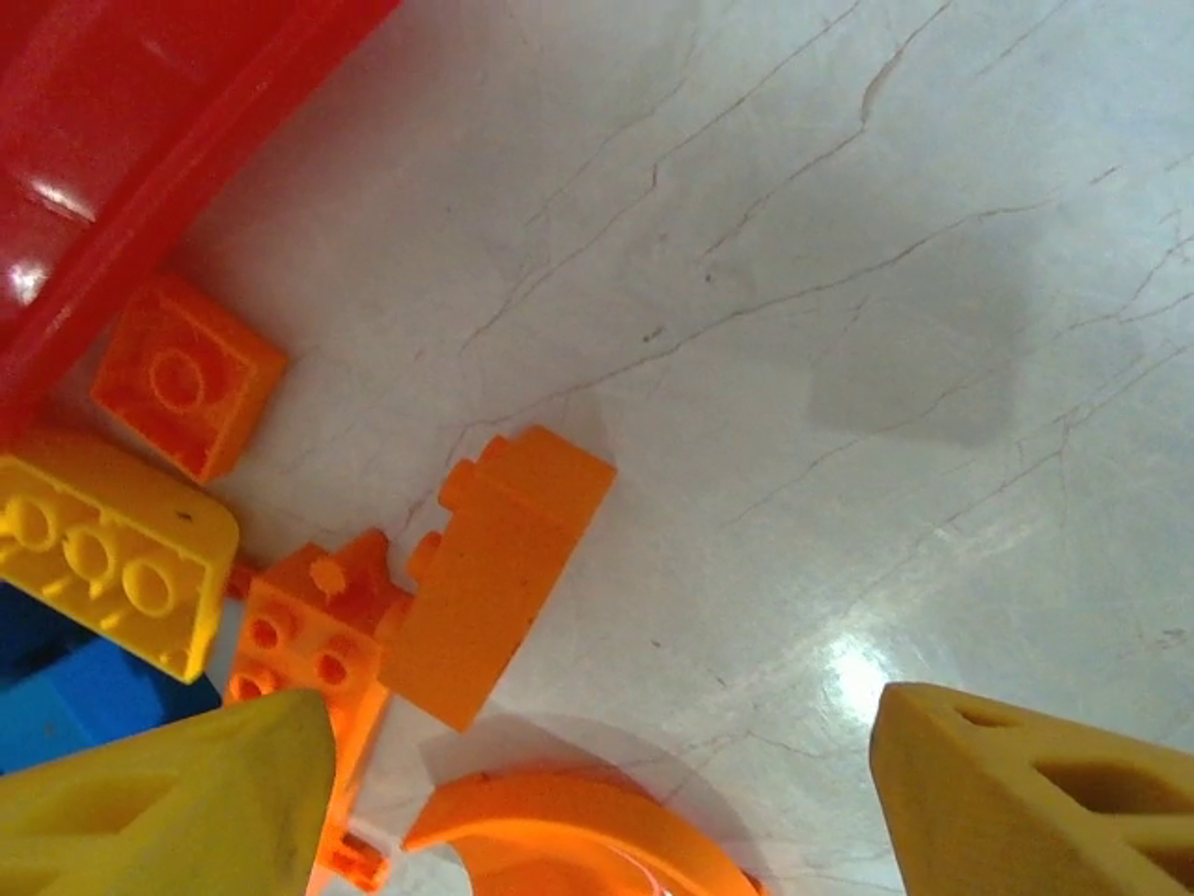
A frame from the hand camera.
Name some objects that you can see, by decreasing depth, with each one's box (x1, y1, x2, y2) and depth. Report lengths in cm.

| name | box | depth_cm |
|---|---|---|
| blue toy brick | [0, 638, 220, 773] | 17.8 |
| orange toy brick | [403, 773, 765, 896] | 16.3 |
| yellow toy brick | [0, 429, 239, 681] | 15.2 |
| orange toy brick | [91, 274, 285, 482] | 15.1 |
| orange toy brick | [226, 530, 410, 892] | 14.9 |
| orange toy brick | [381, 427, 616, 730] | 12.1 |
| red plastic container | [0, 0, 399, 441] | 10.6 |

